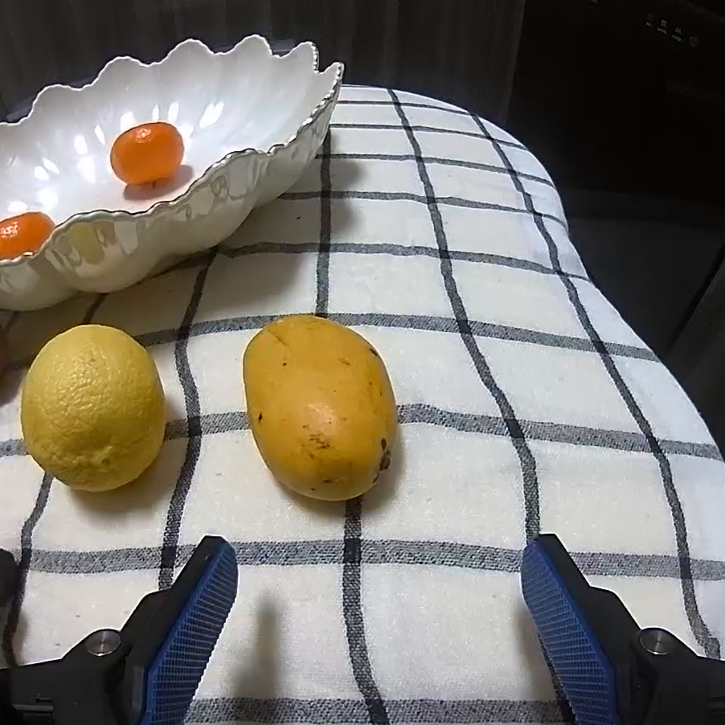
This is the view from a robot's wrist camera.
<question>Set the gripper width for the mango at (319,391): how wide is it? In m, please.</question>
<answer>0.046 m</answer>
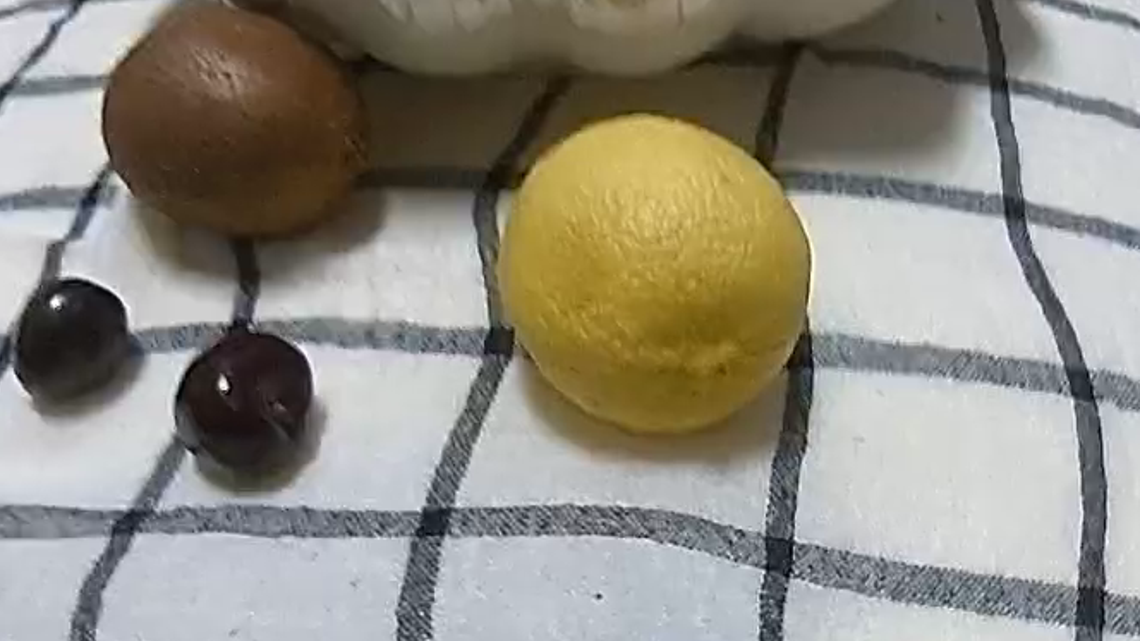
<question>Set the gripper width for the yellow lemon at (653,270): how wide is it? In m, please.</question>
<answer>0.054 m</answer>
